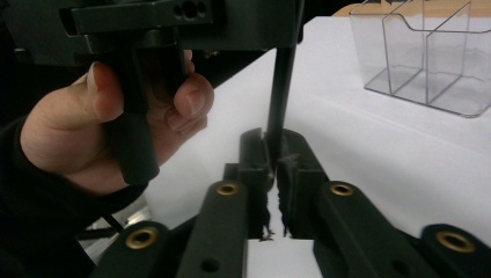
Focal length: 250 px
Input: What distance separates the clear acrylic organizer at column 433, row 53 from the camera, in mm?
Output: 221 mm
